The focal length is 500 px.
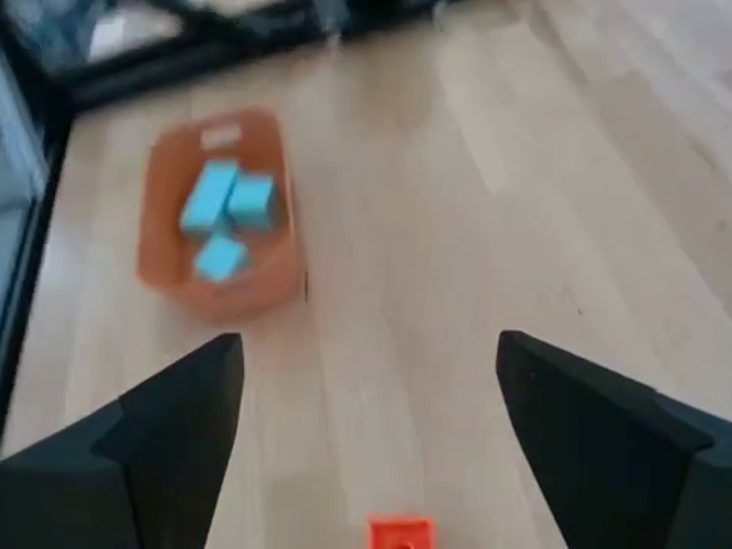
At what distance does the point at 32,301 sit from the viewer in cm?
38.4

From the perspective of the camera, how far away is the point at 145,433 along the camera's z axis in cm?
6.1

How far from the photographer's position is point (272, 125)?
374mm

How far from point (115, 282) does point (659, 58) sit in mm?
473

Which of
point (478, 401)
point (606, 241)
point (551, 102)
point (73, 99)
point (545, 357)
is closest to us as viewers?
point (545, 357)

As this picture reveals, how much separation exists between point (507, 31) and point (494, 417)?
35.9 centimetres

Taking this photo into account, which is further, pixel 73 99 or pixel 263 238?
pixel 73 99

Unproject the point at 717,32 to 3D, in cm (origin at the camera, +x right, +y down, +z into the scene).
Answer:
(28.3, -19.5, 41.3)

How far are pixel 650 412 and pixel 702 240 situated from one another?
11.97 inches

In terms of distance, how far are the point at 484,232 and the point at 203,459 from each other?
0.976ft

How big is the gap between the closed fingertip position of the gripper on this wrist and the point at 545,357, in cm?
3.5

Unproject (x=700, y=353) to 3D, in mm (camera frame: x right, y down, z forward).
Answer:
(184, 43, 283)

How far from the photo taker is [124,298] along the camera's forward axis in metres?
0.370

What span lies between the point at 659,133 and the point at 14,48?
0.558 m

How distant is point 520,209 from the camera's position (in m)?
0.354

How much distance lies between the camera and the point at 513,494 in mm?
260

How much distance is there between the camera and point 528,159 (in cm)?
37.8

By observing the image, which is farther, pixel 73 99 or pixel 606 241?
pixel 73 99

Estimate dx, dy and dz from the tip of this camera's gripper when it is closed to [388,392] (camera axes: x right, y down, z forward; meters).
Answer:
(0.010, 0.053, 0.189)

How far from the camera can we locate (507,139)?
39.1 cm

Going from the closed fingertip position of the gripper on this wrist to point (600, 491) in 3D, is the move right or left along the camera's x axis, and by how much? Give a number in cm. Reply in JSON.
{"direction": "right", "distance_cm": 3.2}

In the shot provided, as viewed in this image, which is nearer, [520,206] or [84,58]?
[520,206]

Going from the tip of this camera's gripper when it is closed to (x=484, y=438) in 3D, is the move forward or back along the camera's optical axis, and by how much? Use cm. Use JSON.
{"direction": "forward", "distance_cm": 16.7}

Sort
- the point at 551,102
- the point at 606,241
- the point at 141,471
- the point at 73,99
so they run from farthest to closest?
the point at 73,99
the point at 551,102
the point at 606,241
the point at 141,471

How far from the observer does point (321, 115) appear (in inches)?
17.55

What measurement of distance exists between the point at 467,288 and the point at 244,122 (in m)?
0.213

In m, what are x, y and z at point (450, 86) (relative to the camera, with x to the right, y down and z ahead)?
(0.073, -0.165, 0.435)
